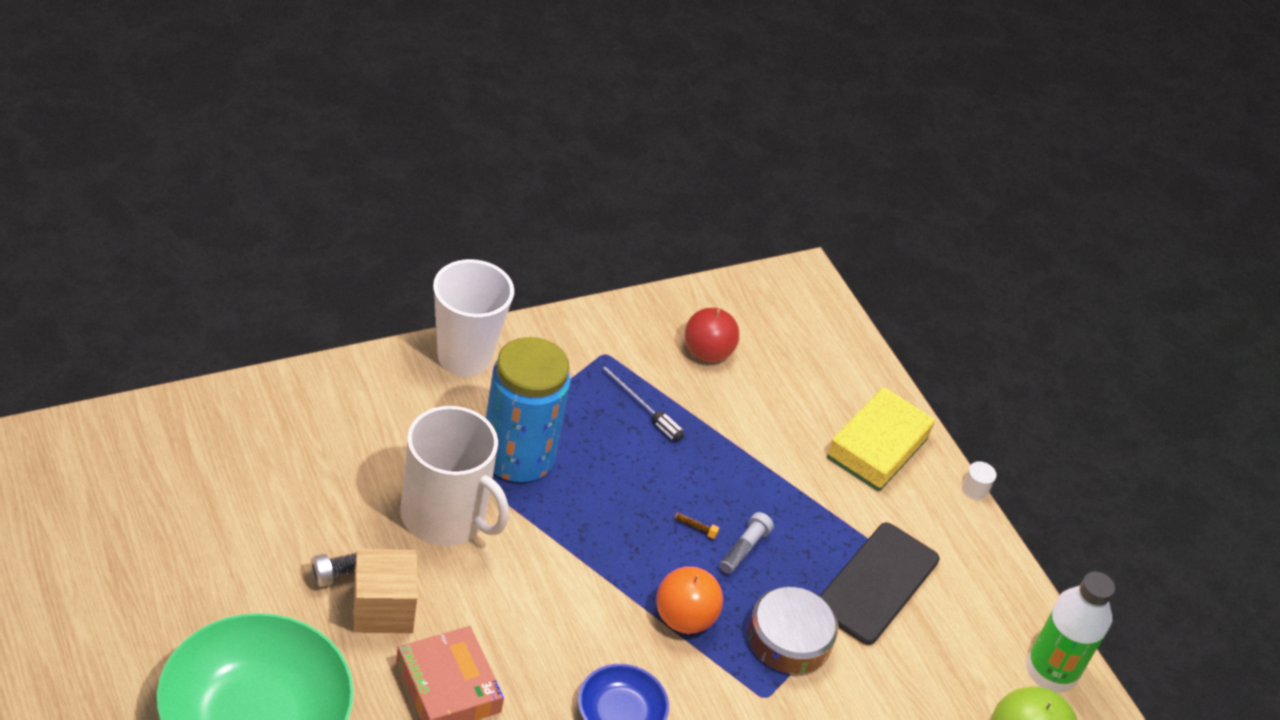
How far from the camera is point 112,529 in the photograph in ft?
6.036

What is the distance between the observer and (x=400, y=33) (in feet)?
12.234

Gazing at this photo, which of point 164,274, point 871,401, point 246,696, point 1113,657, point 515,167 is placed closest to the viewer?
point 246,696

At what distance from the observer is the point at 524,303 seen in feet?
10.750

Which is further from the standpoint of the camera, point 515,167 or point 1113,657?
point 515,167

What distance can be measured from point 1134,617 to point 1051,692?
1.284 m

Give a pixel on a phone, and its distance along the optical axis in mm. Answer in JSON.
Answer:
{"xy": [879, 582], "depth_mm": 1933}

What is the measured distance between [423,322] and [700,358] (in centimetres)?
119.0

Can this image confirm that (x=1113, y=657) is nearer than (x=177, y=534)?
No

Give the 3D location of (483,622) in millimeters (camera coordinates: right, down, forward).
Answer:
(-150, 252, 1834)

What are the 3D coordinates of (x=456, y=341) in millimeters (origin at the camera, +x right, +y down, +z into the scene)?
(-192, -19, 2001)

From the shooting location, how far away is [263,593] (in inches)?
71.53

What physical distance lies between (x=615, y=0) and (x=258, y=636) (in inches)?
94.16

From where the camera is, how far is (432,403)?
6.607 ft

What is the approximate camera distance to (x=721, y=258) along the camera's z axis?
343.3 cm

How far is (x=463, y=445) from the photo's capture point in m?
1.902

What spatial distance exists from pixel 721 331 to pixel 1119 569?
126.4cm

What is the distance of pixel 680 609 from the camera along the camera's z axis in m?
1.823

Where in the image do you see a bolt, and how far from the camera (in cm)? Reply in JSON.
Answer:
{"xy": [331, 567], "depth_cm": 182.1}
